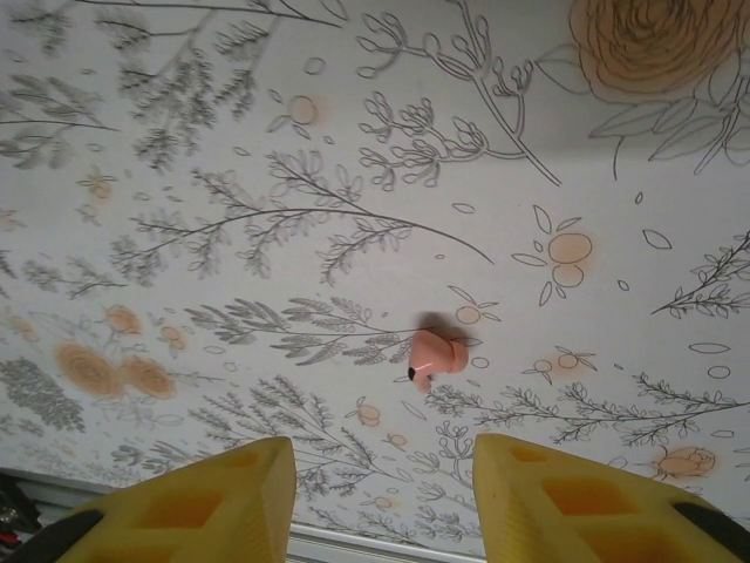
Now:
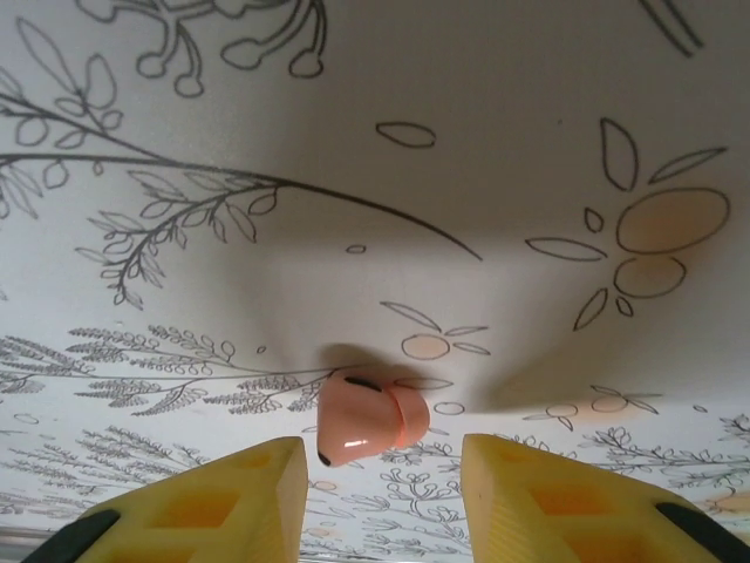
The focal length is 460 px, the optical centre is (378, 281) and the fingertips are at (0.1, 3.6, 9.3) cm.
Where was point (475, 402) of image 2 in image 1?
[494, 358]
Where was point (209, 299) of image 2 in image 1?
[367, 282]
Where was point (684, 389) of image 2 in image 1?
[605, 351]
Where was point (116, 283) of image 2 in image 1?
[326, 270]
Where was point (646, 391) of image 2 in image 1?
[586, 351]
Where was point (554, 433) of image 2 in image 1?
[541, 386]
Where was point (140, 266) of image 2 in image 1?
[341, 262]
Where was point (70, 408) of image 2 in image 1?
[261, 358]
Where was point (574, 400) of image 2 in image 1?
[548, 358]
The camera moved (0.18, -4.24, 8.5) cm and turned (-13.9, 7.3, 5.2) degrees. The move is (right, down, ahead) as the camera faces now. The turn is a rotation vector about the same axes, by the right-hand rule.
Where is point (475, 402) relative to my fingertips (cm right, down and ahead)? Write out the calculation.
Same point in image 1: (494, 358)
Lens distortion: small
With the camera's turn undone = (494, 358) rotated by (13.9, -7.3, -5.2) degrees = (434, 237)
Shift in y = 237 - 402 = -165 px
Pixels from centre = 237 - 281 = -44 px
Depth = (focal length * move down - pixels from centre * move ahead) / shift = (460 * (-4.24) - (-44) * 8.5) / (-165) = (-1950.4 - (-374)) / (-165) = -1576.4 / (-165) = 9.6 cm
Right of the camera = (x - centre x) * depth / focal length = (475 - 378) * 9.6 / 460 = 2.0 cm
Down from the camera = (y - centre y) * depth / focal length = (402 - 281) * 9.6 / 460 = 2.5 cm
Offset = (right, down, depth) - fingertips = (2.0, 2.5, 9.6) - (0.1, 3.6, 9.3) = (1.9, -1.1, 0.3) cm
Between the fingers? maybe
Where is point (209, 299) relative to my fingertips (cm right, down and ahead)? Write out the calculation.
Same point in image 1: (367, 282)
Lens distortion: small
With the camera's turn undone = (367, 282) rotated by (13.9, -7.3, -5.2) degrees = (301, 171)
Shift in y = 171 - 299 = -128 px
Pixels from centre = 171 - 281 = -110 px
Depth = (focal length * move down - pixels from centre * move ahead) / shift = (460 * (-4.24) - (-110) * 8.5) / (-128) = (-1950.4 - (-935)) / (-128) = -1015.4 / (-128) = 7.9 cm
Right of the camera = (x - centre x) * depth / focal length = (209 - 378) * 7.9 / 460 = -2.9 cm
Down from the camera = (y - centre y) * depth / focal length = (299 - 281) * 7.9 / 460 = 0.3 cm
Offset = (right, down, depth) - fingertips = (-2.9, 0.3, 7.9) - (0.1, 3.6, 9.3) = (-3.0, -3.3, -1.4) cm
Between the fingers? no
